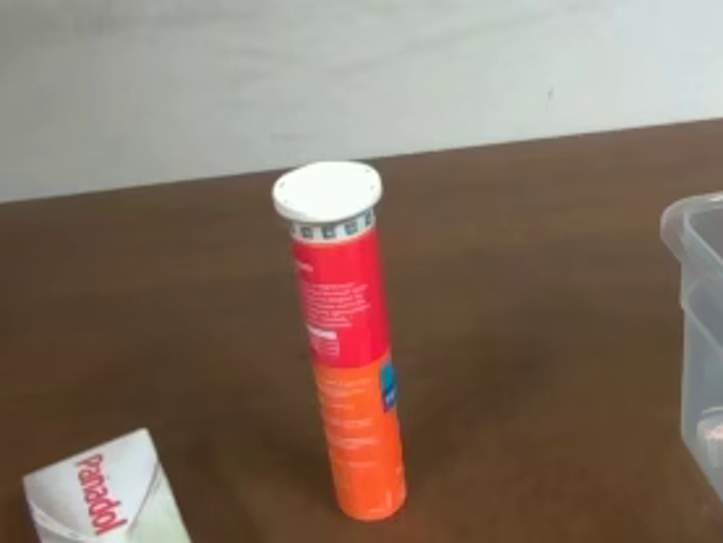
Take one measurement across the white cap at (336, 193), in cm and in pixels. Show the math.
Physical size: about 3.4 cm
Opposite edges: (272, 193), (379, 193)
Apparent size = 379 - 272 = 107 px
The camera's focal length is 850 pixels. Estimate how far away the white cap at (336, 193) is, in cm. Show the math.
Distance = focal length * physical size / apparent size = 850 * 3.4 / 107 = 27.0 cm
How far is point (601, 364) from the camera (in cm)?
39.4
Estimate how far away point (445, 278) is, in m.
0.478
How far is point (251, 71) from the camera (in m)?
0.605
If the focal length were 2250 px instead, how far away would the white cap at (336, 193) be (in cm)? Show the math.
Distance = focal length * physical size / apparent size = 2250 * 3.4 / 107 = 71.5 cm
